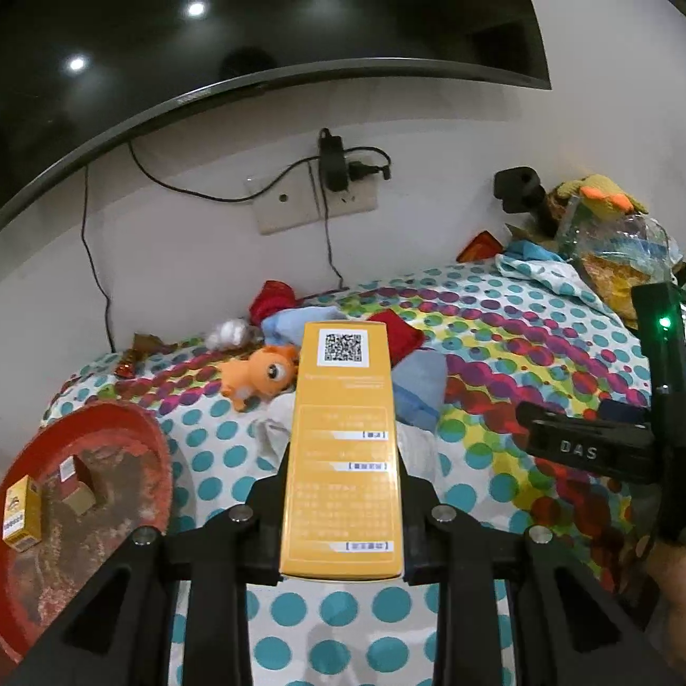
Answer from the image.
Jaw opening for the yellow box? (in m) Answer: Roughly 0.029m.
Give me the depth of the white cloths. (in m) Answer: Close to 0.225m.
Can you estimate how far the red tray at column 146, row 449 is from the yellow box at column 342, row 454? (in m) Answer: Around 0.299m, point to point.
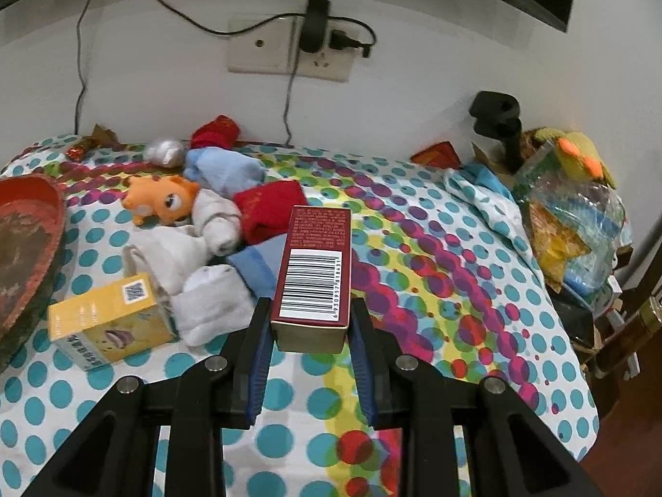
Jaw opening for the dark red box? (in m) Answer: Roughly 0.029m.
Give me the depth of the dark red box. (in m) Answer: Close to 0.116m.
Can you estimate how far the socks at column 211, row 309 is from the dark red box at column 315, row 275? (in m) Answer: Around 0.104m, point to point.
